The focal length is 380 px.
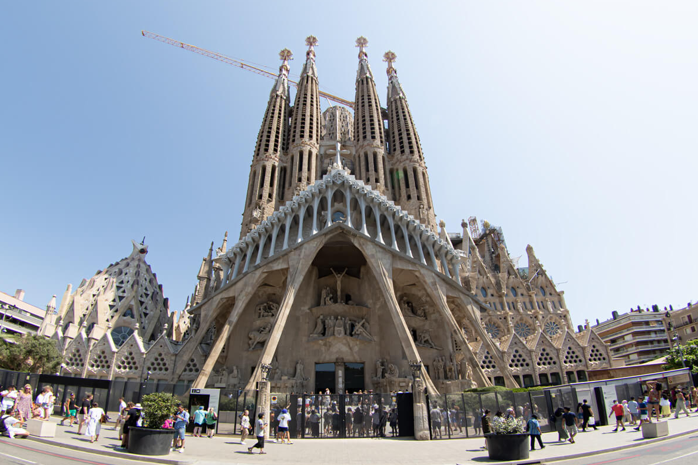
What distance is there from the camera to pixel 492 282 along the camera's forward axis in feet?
156

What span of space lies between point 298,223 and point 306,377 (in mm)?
11923

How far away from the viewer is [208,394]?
16.5m

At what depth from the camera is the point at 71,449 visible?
10.6 metres

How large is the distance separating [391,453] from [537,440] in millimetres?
5506

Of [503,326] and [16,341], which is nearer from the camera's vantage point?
[16,341]

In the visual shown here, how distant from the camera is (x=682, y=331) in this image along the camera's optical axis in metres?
54.7

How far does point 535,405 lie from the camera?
16.1 metres

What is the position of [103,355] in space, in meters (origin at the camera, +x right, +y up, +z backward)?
(-20.12, -10.12, -30.81)

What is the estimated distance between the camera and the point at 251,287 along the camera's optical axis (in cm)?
2861

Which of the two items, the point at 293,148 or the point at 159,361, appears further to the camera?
the point at 293,148

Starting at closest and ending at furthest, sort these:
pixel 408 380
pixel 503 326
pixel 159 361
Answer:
pixel 408 380 → pixel 159 361 → pixel 503 326

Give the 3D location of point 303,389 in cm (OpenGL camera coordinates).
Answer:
(-332, -1152, -2752)

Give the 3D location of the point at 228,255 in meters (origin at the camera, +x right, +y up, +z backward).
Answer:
(-10.68, -2.05, -33.24)

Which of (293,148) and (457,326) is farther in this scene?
(293,148)

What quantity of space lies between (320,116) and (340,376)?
3681 cm

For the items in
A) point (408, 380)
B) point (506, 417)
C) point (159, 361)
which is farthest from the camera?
point (159, 361)

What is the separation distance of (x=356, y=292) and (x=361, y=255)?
340 centimetres

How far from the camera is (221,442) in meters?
14.3

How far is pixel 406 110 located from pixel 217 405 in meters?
43.4

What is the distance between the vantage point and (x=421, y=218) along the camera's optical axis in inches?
1590

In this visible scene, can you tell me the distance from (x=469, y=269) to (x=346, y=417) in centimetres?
3215

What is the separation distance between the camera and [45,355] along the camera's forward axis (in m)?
28.0
